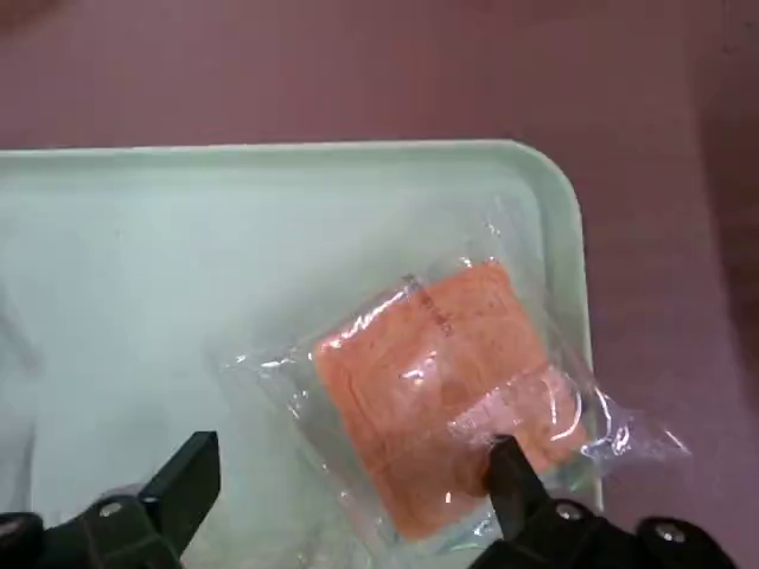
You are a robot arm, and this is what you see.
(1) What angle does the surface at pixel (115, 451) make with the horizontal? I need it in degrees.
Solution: 0
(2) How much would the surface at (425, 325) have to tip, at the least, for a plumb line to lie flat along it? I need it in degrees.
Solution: 87
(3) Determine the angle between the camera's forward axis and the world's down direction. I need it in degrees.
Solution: 9
